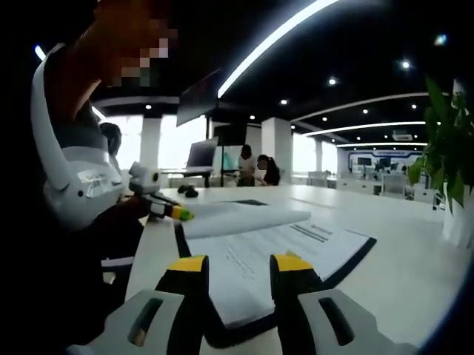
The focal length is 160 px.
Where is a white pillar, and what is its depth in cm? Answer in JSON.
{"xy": [277, 140], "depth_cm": 457.6}
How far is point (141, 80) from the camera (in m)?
2.455
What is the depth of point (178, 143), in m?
4.412
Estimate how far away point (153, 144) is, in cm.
411.3
